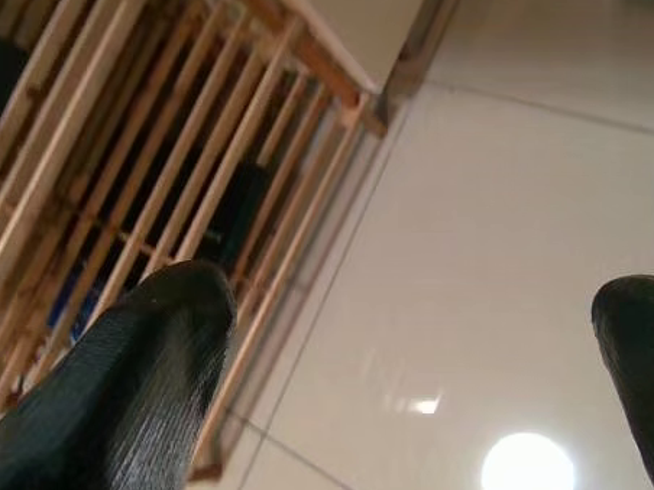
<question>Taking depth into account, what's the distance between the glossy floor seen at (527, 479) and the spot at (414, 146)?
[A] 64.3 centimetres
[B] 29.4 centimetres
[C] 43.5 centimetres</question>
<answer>[C] 43.5 centimetres</answer>
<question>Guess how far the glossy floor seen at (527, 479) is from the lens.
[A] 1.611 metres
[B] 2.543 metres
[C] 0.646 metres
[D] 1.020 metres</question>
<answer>[C] 0.646 metres</answer>
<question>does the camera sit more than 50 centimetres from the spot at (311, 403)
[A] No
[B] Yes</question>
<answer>[B] Yes</answer>
